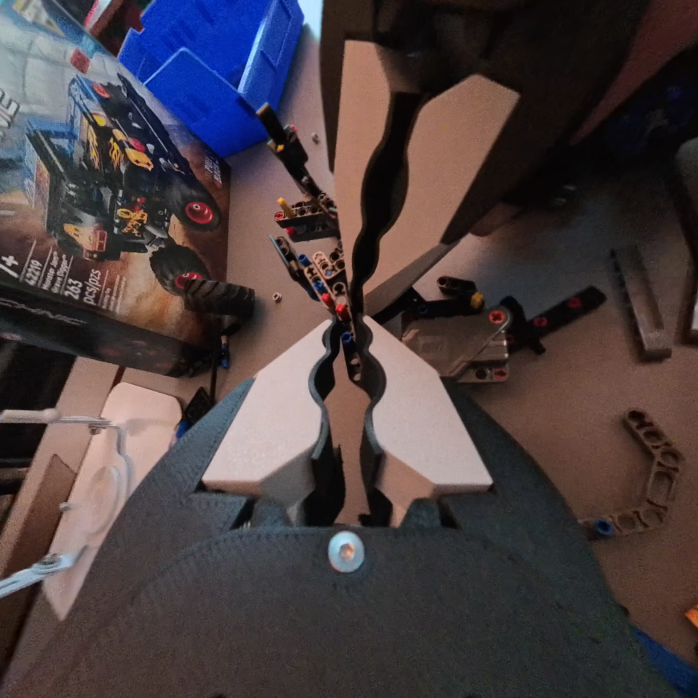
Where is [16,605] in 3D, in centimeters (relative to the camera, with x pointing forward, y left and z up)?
(33.8, 38.3, -29.5)

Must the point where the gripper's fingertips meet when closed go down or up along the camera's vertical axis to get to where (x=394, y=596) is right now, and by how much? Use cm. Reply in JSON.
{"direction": "down", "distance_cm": 5.3}

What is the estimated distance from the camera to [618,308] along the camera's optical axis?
136 millimetres

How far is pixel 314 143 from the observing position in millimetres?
294

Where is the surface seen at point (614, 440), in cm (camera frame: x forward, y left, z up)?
(12.5, -11.3, -3.9)

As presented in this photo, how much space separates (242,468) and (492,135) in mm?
104

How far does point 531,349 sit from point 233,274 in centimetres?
27.6

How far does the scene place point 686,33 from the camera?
0.073m

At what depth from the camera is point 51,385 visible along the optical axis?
3.614 ft

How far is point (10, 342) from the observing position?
3.336ft

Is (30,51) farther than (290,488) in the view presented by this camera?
Yes

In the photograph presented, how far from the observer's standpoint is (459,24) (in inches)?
3.22

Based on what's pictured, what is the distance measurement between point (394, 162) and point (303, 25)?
1.458ft

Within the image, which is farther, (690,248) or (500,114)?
(690,248)

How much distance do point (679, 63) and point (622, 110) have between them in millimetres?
19

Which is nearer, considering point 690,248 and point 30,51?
point 690,248

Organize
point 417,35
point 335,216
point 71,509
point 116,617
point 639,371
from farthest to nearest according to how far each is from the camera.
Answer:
point 71,509, point 335,216, point 639,371, point 417,35, point 116,617

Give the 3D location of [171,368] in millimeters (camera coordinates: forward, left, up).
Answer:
(282, 171, -18)

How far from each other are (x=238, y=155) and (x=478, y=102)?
0.390 metres

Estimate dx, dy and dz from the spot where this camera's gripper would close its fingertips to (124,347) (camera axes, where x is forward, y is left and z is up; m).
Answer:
(0.084, 0.181, -0.014)

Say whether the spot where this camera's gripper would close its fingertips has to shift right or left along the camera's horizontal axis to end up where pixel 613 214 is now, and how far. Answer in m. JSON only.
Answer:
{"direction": "right", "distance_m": 0.133}

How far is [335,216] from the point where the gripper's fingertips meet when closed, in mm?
64

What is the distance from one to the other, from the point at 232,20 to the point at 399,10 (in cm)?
50.3

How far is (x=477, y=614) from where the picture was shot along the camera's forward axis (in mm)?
43

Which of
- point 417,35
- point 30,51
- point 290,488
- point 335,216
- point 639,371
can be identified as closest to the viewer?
point 290,488

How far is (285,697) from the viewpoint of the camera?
3.6 centimetres

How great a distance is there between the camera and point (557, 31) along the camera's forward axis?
0.204 ft
